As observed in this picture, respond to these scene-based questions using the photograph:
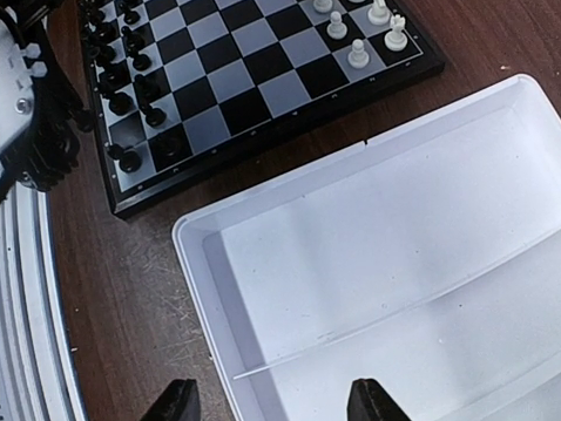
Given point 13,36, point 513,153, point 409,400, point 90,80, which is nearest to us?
point 13,36

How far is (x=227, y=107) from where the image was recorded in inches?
11.45

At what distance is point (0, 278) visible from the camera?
30.5 centimetres

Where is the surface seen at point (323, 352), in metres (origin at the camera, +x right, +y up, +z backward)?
(0.028, -0.092, -0.247)

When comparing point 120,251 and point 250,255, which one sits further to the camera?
point 120,251

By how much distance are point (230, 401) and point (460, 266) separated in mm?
167

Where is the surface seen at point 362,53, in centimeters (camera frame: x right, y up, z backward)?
(6.0, 11.3, -27.0)

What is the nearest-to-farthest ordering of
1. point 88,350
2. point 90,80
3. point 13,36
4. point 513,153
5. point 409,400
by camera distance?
1. point 13,36
2. point 409,400
3. point 513,153
4. point 88,350
5. point 90,80

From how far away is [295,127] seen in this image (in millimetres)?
279

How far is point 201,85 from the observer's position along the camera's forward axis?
0.986 feet

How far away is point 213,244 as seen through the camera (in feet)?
0.914

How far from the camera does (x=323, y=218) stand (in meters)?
0.269

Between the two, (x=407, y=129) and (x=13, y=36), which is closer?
(x=13, y=36)

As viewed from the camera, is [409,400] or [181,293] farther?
[181,293]

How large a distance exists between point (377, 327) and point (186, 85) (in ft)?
0.760

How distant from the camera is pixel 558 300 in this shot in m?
0.224

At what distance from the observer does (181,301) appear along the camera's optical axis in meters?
0.275

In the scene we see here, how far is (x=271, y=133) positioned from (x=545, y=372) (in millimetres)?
257

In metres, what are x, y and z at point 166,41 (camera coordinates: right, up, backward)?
(-0.101, 0.149, -0.320)

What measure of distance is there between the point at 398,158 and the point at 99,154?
23.5cm

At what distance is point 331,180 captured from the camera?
0.875ft

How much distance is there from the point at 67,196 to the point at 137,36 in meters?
0.158

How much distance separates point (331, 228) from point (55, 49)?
362 millimetres
